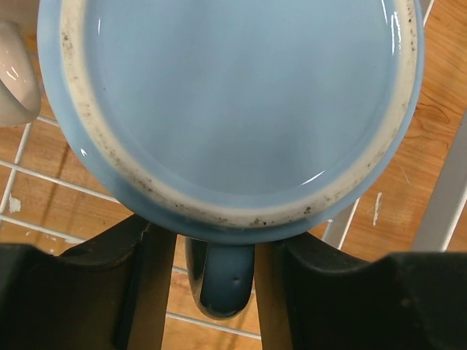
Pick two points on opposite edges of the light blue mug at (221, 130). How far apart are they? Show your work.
Actual span ≈ 8.8 cm
Endpoints: (63, 130), (406, 130)
Span in the image = 406 - 63 = 343 px
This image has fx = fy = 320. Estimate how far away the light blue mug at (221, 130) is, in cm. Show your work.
Depth = focal length · actual span / span in the image = 320 · 8.8 / 343 = 8.2 cm
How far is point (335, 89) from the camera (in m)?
0.081
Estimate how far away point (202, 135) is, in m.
0.079
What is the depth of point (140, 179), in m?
0.076
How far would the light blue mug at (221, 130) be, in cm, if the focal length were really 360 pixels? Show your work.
Depth = focal length · actual span / span in the image = 360 · 8.8 / 343 = 9.2 cm
